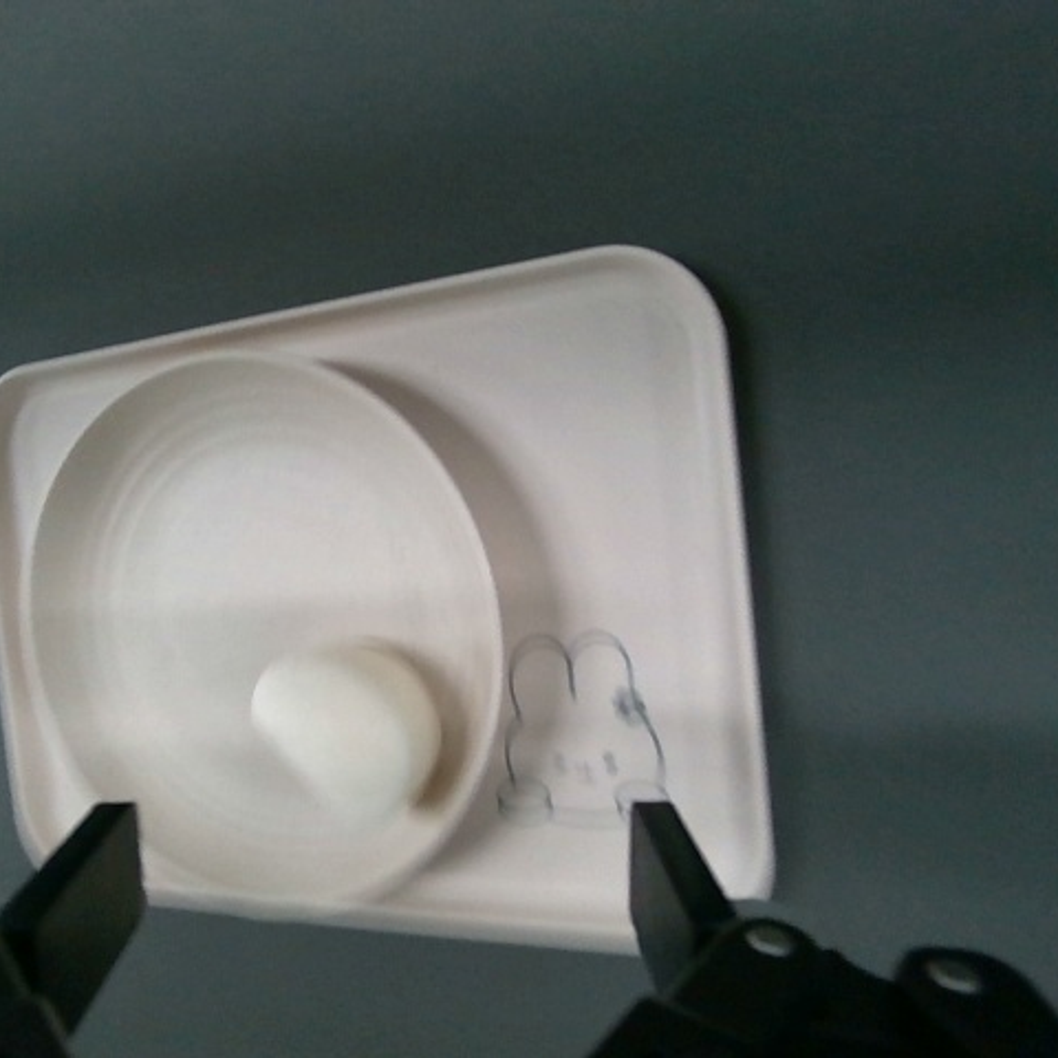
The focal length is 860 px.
**Let's figure out how wide the small off-white rounded bun at <349, 732> is. (in inches)**
2.1 in.

**What depth does the camera see the small off-white rounded bun at <349, 732> at in inches?**
10.9 in.

**In the actual world, the small off-white rounded bun at <349, 732> is how far from the round cream-beige plate at <223, 552> in inches?**
3.6 in.

